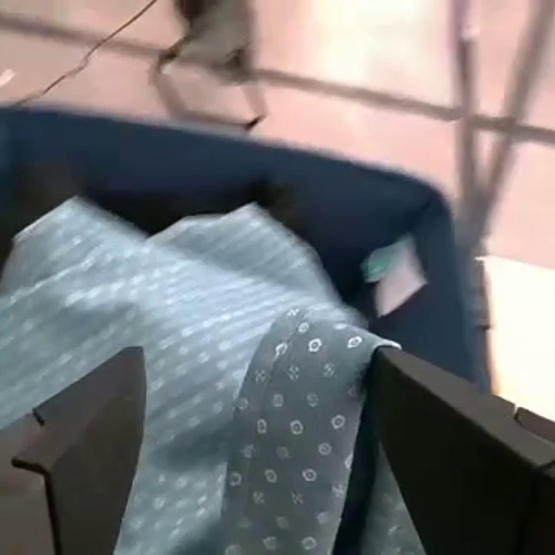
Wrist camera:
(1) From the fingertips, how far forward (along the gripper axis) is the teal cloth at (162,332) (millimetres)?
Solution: about 84 millimetres
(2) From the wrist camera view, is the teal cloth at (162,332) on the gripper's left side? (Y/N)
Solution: Y
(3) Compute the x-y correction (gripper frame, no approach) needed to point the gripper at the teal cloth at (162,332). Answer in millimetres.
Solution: left: 33 millimetres, down: 34 millimetres
